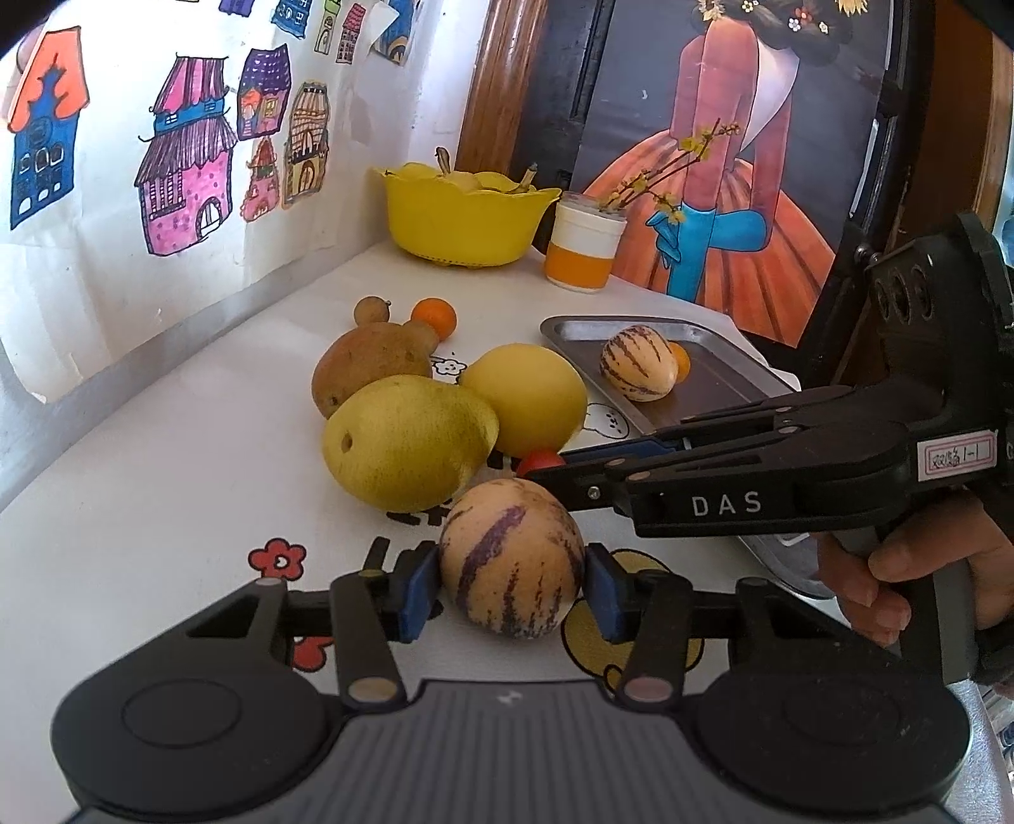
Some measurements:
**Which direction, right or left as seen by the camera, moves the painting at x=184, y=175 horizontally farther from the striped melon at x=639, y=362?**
left

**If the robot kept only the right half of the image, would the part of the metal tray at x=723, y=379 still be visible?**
yes

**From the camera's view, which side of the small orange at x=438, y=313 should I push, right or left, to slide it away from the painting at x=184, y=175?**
left

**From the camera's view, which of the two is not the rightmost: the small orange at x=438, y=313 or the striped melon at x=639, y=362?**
the small orange

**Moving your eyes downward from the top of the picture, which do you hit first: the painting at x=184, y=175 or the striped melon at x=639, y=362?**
the painting

